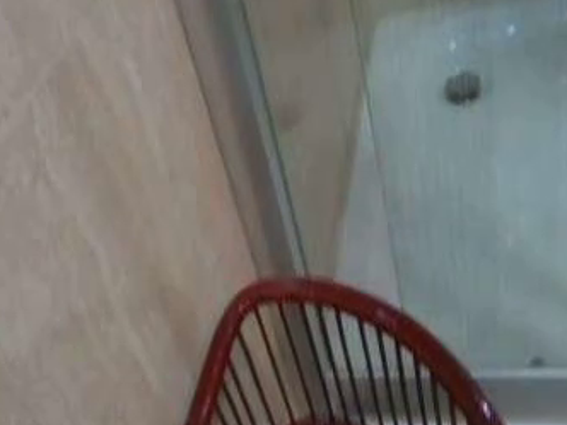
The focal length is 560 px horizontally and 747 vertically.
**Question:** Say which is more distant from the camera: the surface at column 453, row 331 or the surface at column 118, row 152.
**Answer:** the surface at column 453, row 331

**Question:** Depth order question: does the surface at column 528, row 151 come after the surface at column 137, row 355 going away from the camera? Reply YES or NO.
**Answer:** YES

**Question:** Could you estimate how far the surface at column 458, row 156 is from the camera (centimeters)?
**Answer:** 48 cm

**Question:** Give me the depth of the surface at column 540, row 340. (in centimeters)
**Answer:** 55 cm

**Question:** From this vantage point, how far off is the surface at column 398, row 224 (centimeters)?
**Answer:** 52 cm

